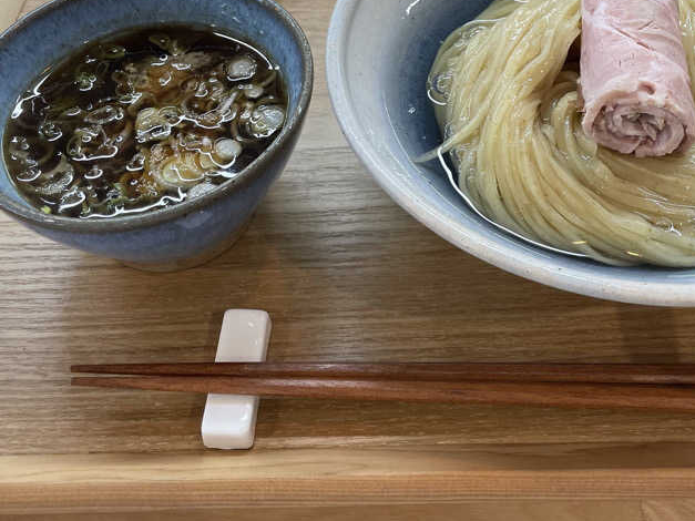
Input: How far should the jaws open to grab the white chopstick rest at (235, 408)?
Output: 0.7 inches
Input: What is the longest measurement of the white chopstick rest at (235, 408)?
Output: 1.8 inches
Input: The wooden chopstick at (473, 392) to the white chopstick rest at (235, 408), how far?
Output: 3.0 inches
